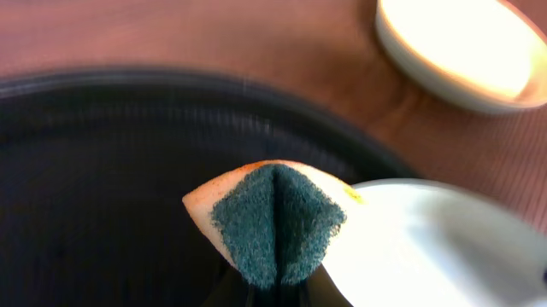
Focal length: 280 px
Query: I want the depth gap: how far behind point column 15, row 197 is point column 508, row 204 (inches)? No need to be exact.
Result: Roughly 3 inches
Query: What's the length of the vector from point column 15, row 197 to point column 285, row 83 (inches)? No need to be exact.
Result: Roughly 7 inches
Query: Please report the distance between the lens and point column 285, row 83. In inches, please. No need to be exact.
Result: Roughly 8 inches
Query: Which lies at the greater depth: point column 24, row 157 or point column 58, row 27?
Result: Point column 58, row 27
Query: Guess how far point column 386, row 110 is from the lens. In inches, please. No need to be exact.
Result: Roughly 9 inches
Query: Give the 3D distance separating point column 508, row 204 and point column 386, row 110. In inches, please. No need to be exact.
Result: Roughly 4 inches
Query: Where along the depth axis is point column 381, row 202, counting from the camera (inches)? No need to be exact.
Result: Roughly 5 inches
